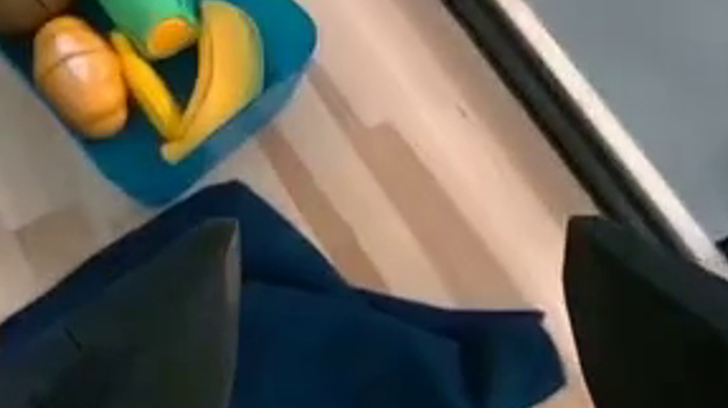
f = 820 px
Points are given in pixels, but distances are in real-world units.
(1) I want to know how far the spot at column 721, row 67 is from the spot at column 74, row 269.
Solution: 1.357 meters.
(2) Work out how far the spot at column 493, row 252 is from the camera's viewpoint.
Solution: 0.453 meters.
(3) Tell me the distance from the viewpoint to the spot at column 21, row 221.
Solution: 0.428 meters.
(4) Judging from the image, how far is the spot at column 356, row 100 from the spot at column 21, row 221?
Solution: 0.192 meters.
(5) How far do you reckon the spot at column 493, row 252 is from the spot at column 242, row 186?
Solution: 0.139 meters.
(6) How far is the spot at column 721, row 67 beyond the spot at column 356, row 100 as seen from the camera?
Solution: 1.019 meters.
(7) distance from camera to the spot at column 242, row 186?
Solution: 0.440 meters.
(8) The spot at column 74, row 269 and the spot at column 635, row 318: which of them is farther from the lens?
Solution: The spot at column 74, row 269.
